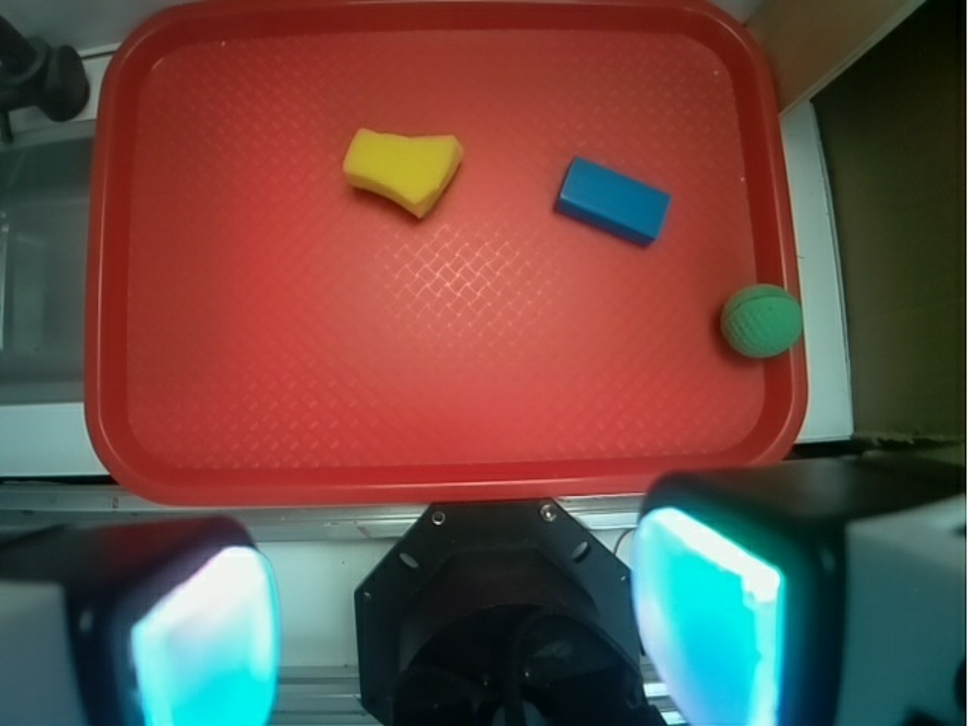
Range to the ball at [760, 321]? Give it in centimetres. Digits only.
26.1
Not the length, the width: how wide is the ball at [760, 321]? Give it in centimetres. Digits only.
4.1
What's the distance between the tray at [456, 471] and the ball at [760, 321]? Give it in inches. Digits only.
7.2
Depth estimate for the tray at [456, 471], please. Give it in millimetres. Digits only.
281
